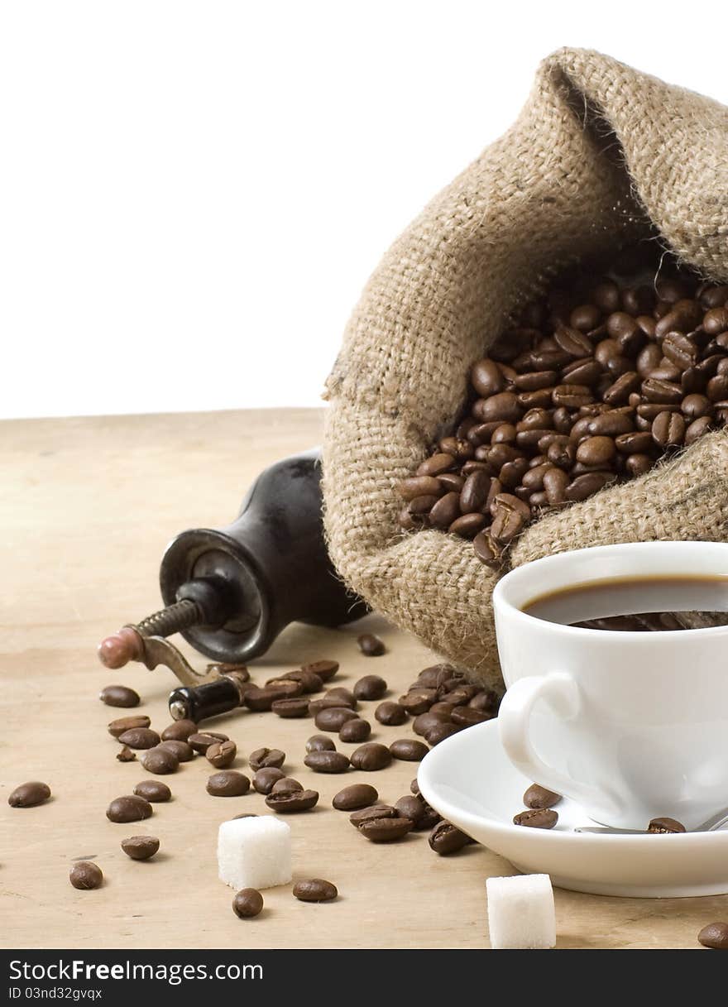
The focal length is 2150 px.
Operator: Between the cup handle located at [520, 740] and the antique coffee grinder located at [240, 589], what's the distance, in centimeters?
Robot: 25 cm
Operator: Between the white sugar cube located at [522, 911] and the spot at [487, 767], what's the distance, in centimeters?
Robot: 7 cm
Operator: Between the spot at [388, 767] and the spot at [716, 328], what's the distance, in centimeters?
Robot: 16 cm
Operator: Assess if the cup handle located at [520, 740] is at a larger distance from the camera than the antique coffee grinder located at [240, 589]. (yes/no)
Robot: no
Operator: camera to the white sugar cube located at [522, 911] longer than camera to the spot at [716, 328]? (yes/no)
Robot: no
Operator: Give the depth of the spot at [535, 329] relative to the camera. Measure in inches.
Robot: 27 in
